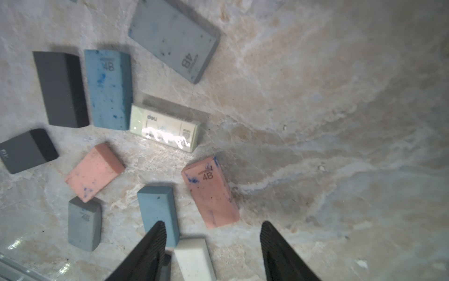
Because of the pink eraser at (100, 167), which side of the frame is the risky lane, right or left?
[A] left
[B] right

A

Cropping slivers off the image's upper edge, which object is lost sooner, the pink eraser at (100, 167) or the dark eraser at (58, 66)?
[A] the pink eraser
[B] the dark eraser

B

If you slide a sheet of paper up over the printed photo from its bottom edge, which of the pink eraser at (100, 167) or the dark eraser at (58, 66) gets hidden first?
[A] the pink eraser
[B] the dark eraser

A

